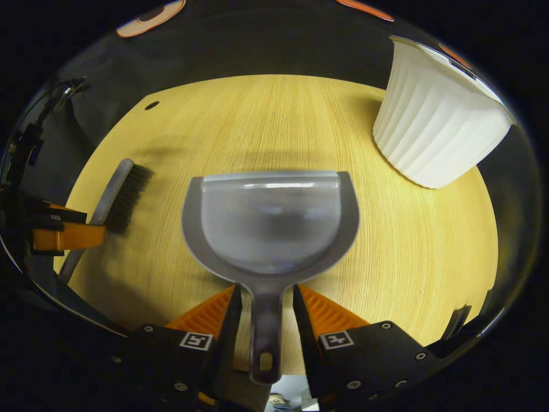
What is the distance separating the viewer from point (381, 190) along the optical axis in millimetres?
212

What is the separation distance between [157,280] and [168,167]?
0.181 m

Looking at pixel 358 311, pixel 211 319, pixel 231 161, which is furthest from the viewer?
pixel 231 161

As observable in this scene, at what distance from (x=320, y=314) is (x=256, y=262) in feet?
0.314

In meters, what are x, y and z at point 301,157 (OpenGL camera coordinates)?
(0.036, 0.073, -0.234)

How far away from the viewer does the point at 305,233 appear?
0.578ft

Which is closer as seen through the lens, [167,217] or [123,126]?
[167,217]

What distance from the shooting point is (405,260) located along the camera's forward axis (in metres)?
0.171

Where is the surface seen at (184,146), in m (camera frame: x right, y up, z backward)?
(-0.143, 0.110, -0.254)

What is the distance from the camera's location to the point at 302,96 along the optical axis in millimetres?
306

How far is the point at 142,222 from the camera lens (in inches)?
7.81

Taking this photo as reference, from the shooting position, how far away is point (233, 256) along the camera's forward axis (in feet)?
0.567

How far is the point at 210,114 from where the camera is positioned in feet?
0.952

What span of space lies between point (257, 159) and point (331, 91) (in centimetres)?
28.3

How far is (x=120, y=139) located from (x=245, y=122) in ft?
1.038

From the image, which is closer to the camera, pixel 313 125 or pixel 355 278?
pixel 355 278

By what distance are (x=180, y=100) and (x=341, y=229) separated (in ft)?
1.518

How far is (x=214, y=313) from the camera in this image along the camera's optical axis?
0.085 meters

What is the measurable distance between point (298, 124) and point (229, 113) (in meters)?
0.131

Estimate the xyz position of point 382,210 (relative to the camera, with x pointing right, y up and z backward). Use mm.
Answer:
(136, -5, -200)

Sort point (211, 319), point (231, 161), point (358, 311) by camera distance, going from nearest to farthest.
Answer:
point (211, 319), point (358, 311), point (231, 161)

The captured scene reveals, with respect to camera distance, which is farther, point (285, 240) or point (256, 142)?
point (256, 142)

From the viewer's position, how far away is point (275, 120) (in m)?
0.270
